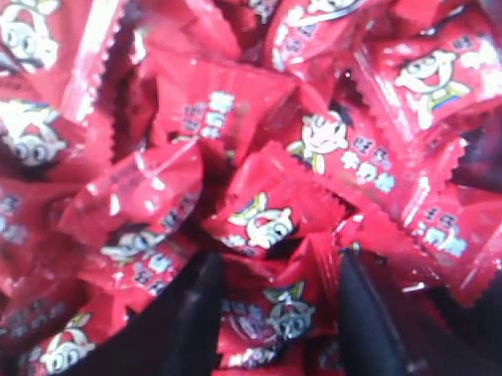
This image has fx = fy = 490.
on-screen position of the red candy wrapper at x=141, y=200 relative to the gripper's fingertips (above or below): above
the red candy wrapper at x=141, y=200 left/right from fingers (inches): left 1
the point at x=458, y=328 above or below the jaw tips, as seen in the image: below
